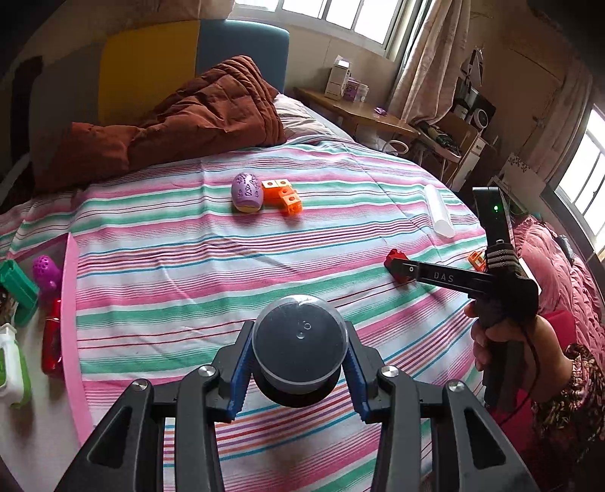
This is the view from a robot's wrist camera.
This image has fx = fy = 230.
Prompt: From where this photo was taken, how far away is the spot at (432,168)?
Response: Roughly 5.3 feet

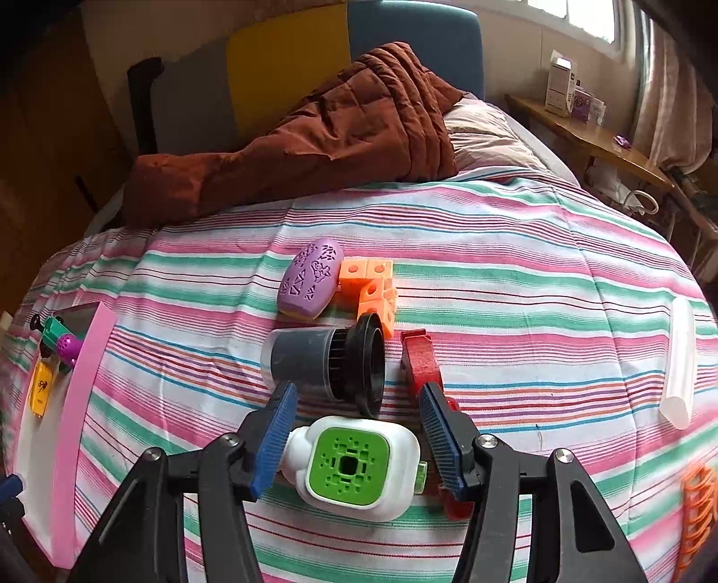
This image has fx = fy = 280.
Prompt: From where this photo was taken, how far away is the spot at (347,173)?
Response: Roughly 0.9 feet

